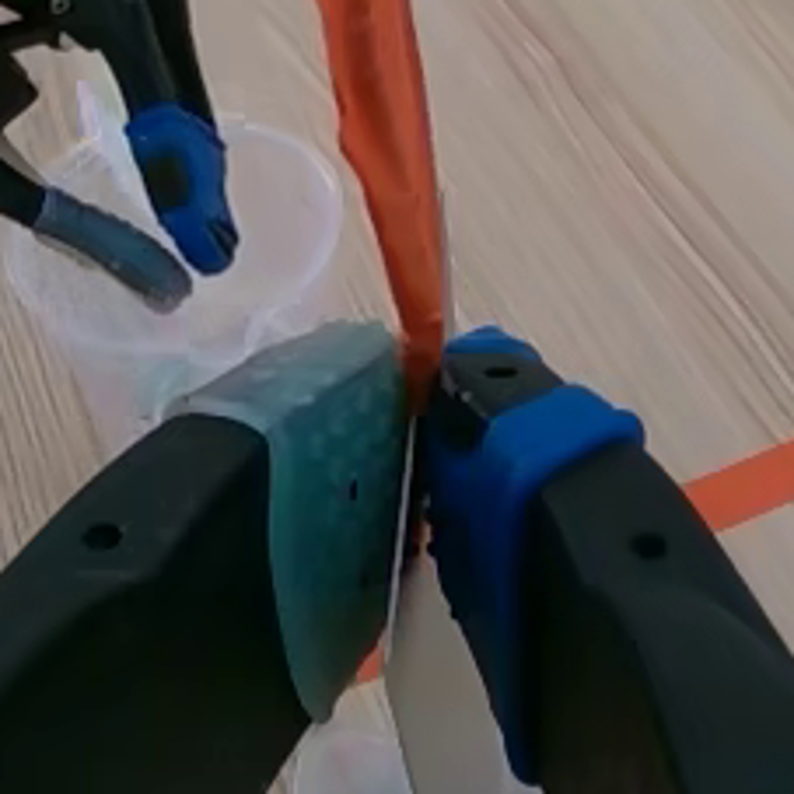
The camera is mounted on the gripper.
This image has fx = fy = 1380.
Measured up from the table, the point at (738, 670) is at 306 millimetres.
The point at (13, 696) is 309 millimetres above the table.
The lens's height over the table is 378 millimetres.
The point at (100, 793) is 298 millimetres above the table.
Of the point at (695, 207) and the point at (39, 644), the point at (39, 644) is higher.
